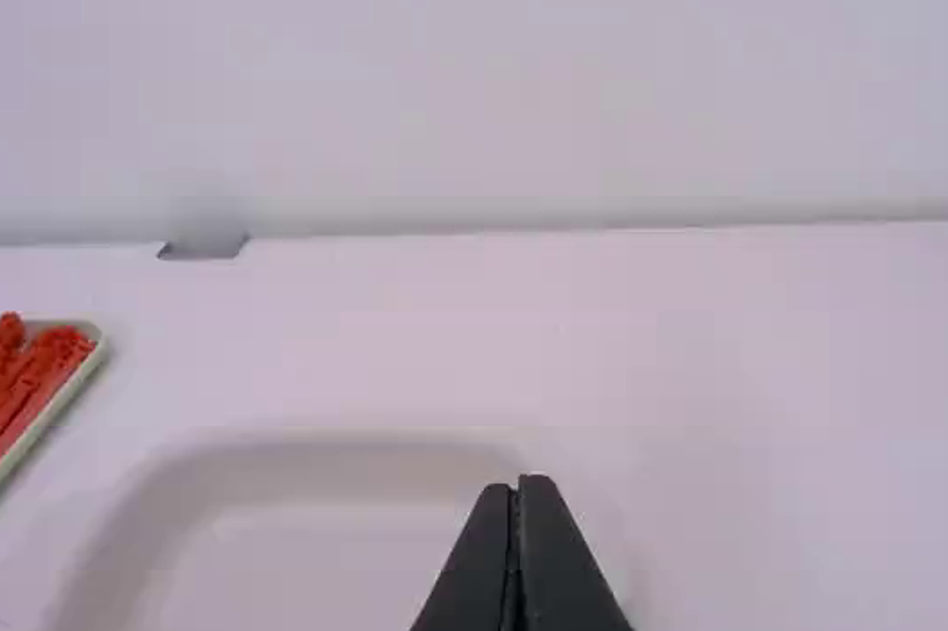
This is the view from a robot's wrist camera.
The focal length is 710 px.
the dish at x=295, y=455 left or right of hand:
left
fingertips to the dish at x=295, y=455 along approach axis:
187 mm
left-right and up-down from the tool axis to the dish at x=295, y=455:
left 105 mm, down 154 mm
